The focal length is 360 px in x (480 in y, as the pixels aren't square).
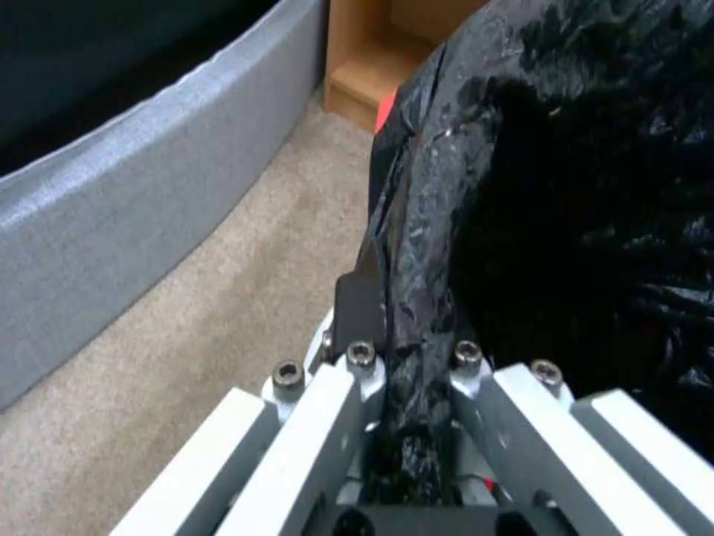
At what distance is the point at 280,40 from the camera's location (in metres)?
0.60

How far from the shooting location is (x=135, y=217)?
0.45 m

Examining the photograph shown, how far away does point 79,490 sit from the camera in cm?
39.2

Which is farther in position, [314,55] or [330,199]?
[314,55]

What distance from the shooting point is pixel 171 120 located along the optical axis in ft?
1.48

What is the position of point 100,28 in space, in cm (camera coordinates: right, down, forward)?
(-26.8, -18.9, 38.1)

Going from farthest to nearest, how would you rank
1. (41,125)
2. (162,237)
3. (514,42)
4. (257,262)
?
(257,262)
(162,237)
(41,125)
(514,42)

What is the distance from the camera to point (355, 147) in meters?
0.76

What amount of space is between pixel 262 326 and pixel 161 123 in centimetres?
23.7

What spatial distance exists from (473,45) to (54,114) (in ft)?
1.43

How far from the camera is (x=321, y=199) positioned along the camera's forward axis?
66.9cm

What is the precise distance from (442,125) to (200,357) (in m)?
0.46

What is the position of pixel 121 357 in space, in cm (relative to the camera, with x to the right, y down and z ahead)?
(-30.3, 8.9, 47.0)

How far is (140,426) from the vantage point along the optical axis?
1.422 ft

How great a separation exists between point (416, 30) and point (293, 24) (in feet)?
1.31

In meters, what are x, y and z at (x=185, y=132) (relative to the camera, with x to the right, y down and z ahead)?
(-0.219, -0.132, 0.470)

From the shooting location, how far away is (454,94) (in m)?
0.12

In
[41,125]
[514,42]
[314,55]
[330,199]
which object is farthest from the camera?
[314,55]

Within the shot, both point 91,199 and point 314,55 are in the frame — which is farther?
point 314,55

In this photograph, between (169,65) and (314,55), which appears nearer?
(169,65)

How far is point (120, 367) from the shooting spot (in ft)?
1.52

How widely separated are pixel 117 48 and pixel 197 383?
0.31 m

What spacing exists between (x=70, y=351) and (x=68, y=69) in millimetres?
253
